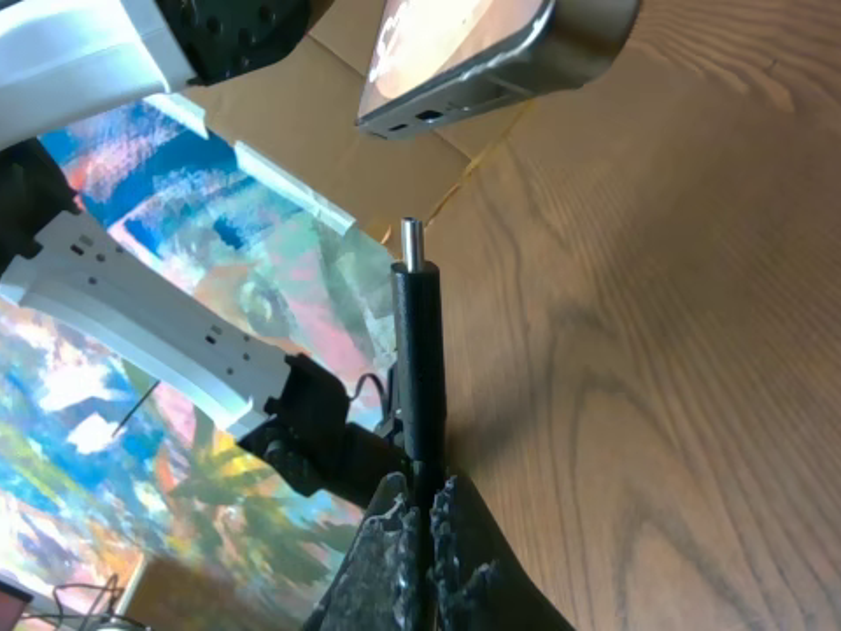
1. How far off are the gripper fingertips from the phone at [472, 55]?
0.071 m
